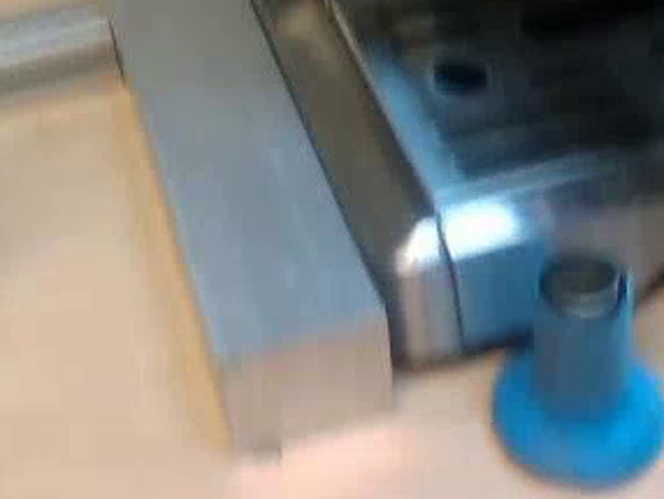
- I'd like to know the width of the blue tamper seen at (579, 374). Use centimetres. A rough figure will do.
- roughly 5 centimetres
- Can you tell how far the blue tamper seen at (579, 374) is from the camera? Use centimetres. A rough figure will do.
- Roughly 38 centimetres from the viewpoint.
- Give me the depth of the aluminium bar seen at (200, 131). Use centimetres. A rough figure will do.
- 46 centimetres or so.
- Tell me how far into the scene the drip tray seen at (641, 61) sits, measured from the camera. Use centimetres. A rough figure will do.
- Looks like 45 centimetres.
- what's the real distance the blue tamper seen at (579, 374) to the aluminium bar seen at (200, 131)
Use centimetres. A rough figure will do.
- Best guess: 15 centimetres.
